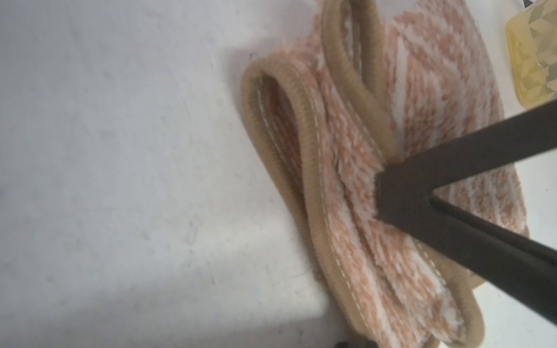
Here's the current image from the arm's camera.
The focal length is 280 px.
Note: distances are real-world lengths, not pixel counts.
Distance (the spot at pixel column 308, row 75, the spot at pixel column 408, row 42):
39 mm
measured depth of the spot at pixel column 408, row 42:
91 mm
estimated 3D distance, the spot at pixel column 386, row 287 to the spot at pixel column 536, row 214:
297 mm
